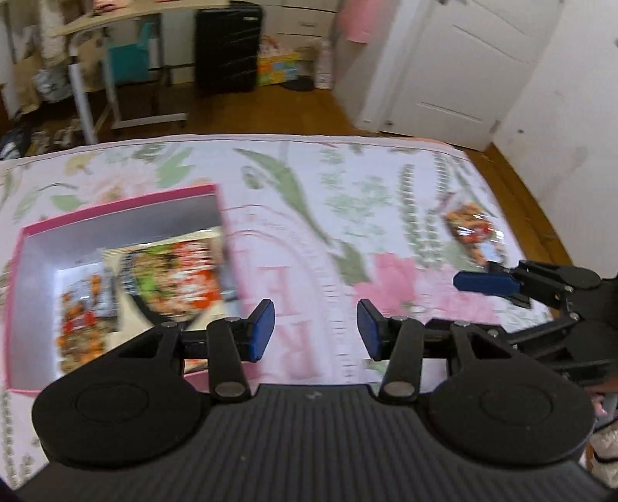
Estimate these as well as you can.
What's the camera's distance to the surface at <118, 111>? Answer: 1031 millimeters
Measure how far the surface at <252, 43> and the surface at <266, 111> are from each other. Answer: 402 millimeters
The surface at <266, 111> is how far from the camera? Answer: 1413 millimeters
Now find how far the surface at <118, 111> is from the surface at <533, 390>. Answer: 1513 millimeters
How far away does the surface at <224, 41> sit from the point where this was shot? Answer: 1184 millimeters
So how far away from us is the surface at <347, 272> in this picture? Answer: 407 millimeters
